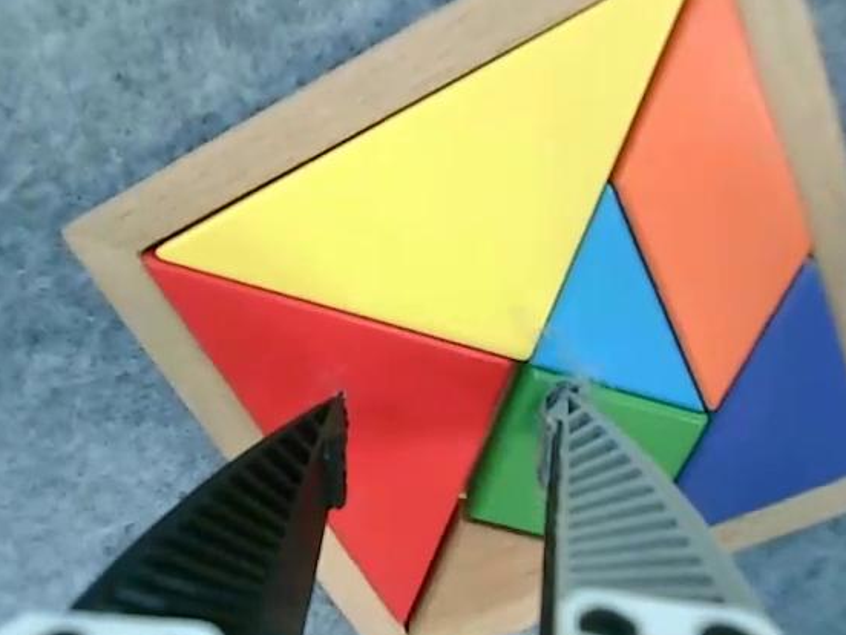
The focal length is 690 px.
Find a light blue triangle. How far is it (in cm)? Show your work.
Position in the image: (609, 322)
Opposite edges: (535, 349), (657, 298)
Apparent span = √((657 − 535)² + (349 − 298)²) = 132 px
Physical span ≈ 2.2 cm
Depth = focal length × physical span / apparent span = 690 × 2.2 / 132 = 11.5 cm
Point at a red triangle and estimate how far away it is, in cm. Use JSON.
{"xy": [353, 382], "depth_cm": 12.7}
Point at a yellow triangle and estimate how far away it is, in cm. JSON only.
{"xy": [463, 207], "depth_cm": 11.4}
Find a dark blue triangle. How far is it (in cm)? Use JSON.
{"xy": [790, 407], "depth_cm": 12.8}
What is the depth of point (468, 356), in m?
0.12
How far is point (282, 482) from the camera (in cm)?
10.3
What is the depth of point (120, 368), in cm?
13.8
